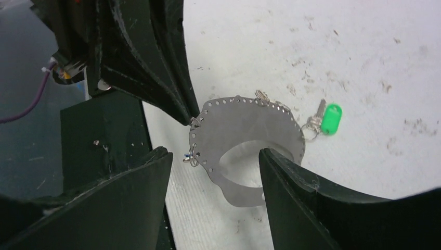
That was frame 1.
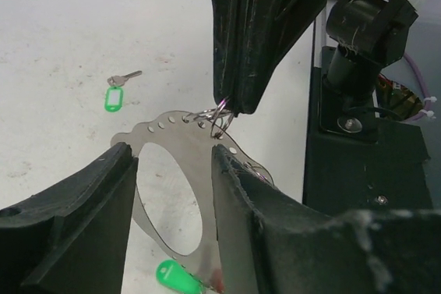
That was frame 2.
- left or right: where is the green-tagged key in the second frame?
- left
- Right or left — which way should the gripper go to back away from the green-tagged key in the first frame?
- left
